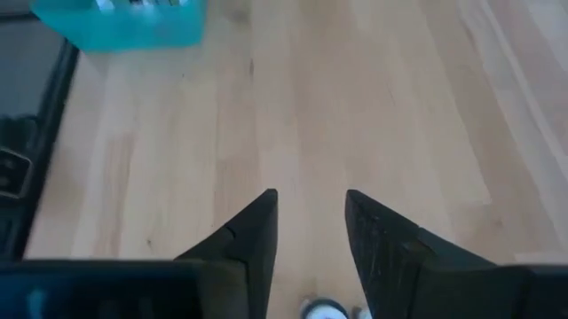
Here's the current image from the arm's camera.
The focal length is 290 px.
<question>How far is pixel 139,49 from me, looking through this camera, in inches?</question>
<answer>15.0 in</answer>
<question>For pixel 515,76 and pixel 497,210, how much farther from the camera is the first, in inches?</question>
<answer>2.5 in</answer>
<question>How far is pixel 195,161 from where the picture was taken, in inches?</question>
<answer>12.4 in</answer>
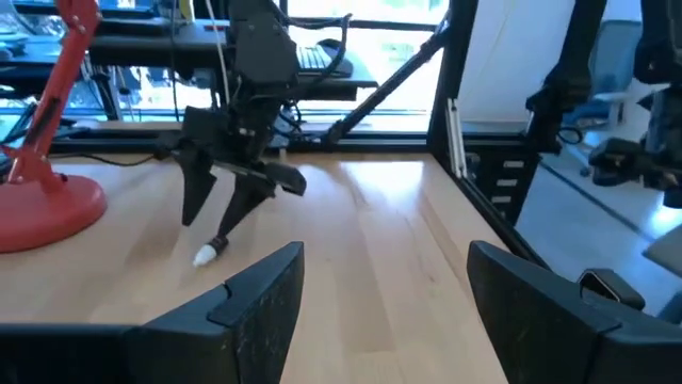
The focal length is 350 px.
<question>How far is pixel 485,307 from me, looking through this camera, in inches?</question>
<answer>3.6 in</answer>
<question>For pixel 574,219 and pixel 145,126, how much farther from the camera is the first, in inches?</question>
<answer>53.9 in</answer>
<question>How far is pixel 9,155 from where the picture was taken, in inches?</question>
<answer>16.1 in</answer>
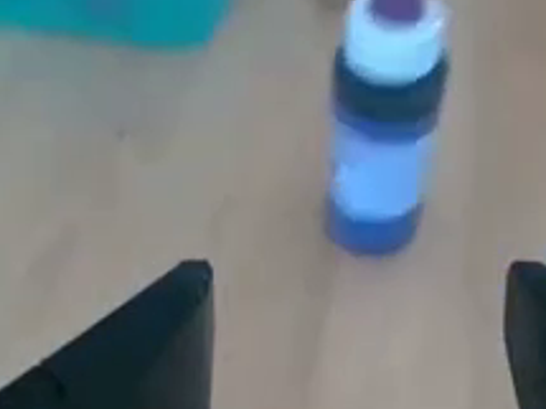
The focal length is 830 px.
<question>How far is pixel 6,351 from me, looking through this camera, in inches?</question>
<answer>10.7 in</answer>
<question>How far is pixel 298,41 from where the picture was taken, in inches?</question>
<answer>14.3 in</answer>
